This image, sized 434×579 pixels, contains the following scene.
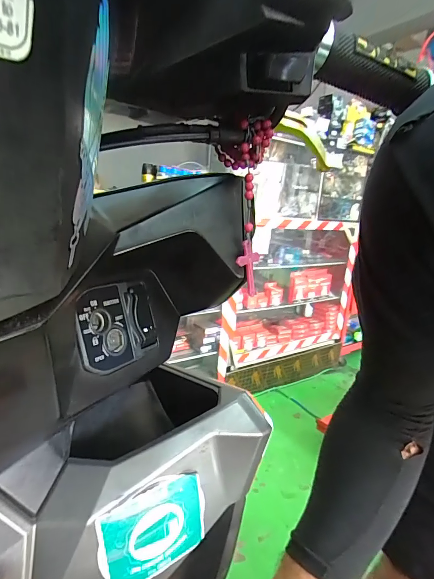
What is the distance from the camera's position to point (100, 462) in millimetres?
241

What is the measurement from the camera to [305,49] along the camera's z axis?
20.1 centimetres

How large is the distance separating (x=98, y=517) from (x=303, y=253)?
197.7 cm

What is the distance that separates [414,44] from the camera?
0.789ft

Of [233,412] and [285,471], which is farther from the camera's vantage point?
[285,471]

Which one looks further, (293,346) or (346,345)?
(346,345)

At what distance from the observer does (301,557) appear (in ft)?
1.100

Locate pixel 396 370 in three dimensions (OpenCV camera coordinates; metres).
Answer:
(0.165, 0.075, 0.315)

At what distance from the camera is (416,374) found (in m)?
0.314

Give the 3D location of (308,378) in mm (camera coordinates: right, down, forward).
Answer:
(597, 578, 2219)

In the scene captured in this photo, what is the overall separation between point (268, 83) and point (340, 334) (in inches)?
93.09

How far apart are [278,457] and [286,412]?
1.211ft

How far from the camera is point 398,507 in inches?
13.19

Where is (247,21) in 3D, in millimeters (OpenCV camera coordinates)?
(16, -138, 176)

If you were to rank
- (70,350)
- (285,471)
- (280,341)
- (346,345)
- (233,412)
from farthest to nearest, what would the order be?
1. (346,345)
2. (280,341)
3. (285,471)
4. (233,412)
5. (70,350)

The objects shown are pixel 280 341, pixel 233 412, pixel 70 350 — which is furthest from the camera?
pixel 280 341

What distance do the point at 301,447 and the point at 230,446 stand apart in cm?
144.2

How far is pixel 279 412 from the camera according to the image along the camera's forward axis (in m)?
1.805

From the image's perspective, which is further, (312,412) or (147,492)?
(312,412)

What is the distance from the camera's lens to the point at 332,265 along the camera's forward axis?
2.144m

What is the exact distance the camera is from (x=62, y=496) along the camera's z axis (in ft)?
0.736

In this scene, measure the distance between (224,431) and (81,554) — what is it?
0.120 m

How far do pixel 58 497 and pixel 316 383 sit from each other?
2143mm
